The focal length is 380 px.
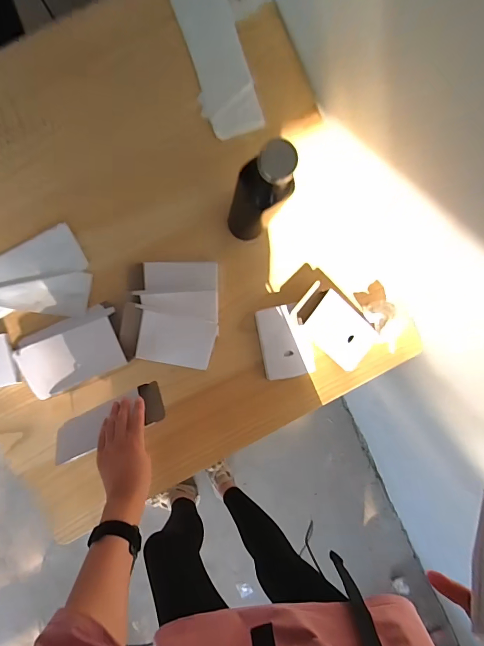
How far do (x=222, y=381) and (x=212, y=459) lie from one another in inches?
6.23

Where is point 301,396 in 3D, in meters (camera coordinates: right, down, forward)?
(0.112, 0.154, 0.721)

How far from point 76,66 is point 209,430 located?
674 mm

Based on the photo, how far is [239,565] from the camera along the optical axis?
1.255 m

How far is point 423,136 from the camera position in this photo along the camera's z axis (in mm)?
668

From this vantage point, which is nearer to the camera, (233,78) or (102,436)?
(102,436)

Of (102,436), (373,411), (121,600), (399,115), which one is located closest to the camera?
(121,600)

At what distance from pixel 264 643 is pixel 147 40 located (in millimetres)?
961

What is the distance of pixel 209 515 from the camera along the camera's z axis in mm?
1308

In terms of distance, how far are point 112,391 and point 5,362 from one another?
0.186 metres

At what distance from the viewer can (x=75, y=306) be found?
2.122ft

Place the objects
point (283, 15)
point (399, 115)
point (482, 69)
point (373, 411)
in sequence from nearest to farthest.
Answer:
1. point (482, 69)
2. point (399, 115)
3. point (283, 15)
4. point (373, 411)

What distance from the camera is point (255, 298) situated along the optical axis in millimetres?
708

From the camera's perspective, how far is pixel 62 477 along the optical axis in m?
0.631

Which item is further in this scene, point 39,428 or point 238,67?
point 238,67

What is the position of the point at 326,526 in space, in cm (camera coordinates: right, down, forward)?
(31.6, 77.5, 131.4)

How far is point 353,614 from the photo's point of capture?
0.510m

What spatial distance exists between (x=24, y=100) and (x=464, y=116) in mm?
686

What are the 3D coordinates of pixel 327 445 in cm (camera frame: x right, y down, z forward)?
(30.6, 46.4, 133.1)

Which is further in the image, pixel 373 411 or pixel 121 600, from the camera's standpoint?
pixel 373 411

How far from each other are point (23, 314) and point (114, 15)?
52.6cm

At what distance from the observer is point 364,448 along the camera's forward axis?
1.335 meters

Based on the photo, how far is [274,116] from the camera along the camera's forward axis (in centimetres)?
72.9
